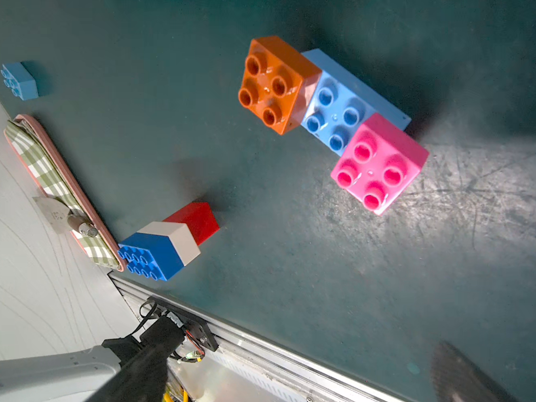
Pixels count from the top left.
**Question:** For an arm entering from the right edge of the camera's view, which of the orange brick seen at [282, 76] or the pink brick seen at [381, 162] is first in line?
**Answer:** the pink brick

**Question:** Reading the picture upward from its lower edge, which comes last, the red lego brick seen at [195, 214] or the orange brick seen at [282, 76]?
**Answer:** the orange brick

**Question:** In this frame rotated by 180 degrees, is the pink brick seen at [381, 162] to the right or left of the orange brick seen at [282, 76]?
**Answer:** left

**Question:** If the light blue brick seen at [344, 103] shifted slightly left in the frame, would the horizontal distance between the light blue brick seen at [344, 103] and the red lego brick seen at [195, 214] shrink?
**Answer:** yes

**Question:** In a camera coordinate system whose z axis points into the scene, would the orange brick seen at [282, 76] sit at a higher z than the red lego brick seen at [195, 214]?
**Answer:** no

